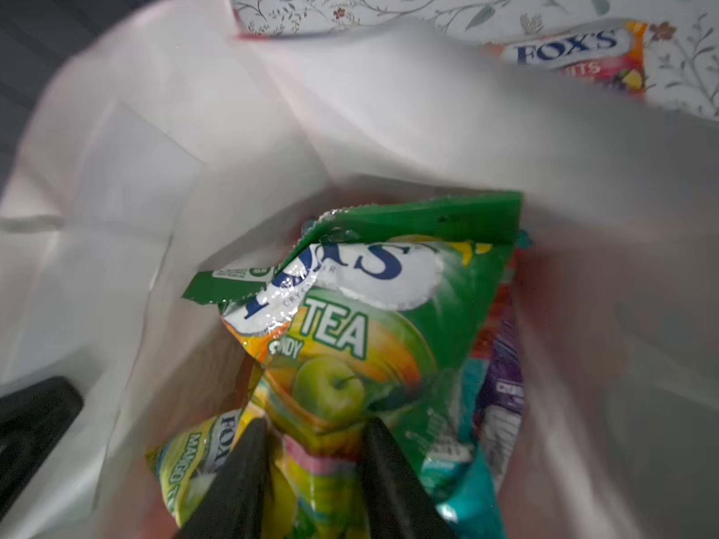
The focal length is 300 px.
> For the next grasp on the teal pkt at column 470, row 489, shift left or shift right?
right
